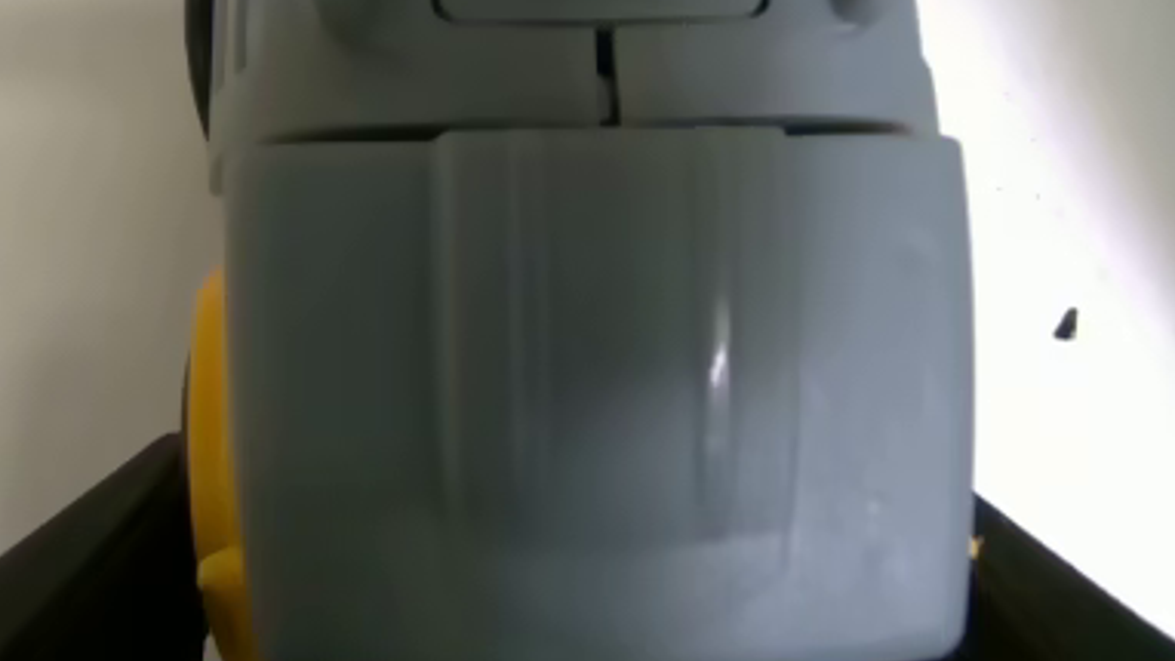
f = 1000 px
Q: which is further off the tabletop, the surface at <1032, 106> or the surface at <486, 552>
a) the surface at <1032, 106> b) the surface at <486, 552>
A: b
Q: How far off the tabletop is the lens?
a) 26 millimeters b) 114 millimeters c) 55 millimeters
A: b
